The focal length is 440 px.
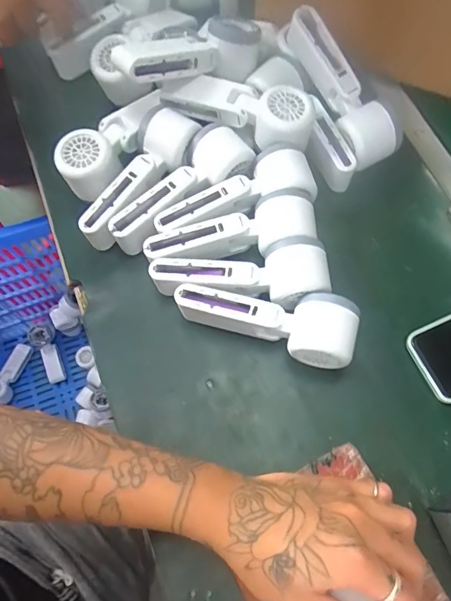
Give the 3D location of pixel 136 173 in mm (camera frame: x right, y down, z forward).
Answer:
(-88, -125, 455)

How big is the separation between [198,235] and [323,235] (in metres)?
0.13

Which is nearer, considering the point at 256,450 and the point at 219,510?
the point at 219,510

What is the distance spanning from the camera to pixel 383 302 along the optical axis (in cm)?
43.4

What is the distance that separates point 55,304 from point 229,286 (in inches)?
33.65

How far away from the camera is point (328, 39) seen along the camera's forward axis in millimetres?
474

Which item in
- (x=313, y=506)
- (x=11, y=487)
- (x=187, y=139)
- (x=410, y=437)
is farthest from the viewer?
(x=187, y=139)

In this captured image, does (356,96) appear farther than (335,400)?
Yes

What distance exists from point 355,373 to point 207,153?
0.866ft

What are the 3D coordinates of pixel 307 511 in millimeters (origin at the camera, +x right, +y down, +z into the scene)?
(53, 137, 270)

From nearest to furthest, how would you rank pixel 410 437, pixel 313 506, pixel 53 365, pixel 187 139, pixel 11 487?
pixel 313 506 < pixel 11 487 < pixel 410 437 < pixel 187 139 < pixel 53 365

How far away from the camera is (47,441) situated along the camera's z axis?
0.32 metres

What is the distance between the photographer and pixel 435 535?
1.128 feet

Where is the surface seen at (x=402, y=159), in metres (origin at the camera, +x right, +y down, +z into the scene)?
(0.193, -0.153, 0.479)

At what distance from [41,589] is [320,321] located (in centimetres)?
39.7

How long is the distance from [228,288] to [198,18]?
15.63 inches

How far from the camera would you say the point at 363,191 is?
0.48 meters

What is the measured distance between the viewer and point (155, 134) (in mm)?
469

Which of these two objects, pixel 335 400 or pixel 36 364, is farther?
pixel 36 364

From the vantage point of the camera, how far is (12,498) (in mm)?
305

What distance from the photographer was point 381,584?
24.6 centimetres

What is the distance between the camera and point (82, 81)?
587 mm

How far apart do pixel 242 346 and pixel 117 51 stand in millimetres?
315
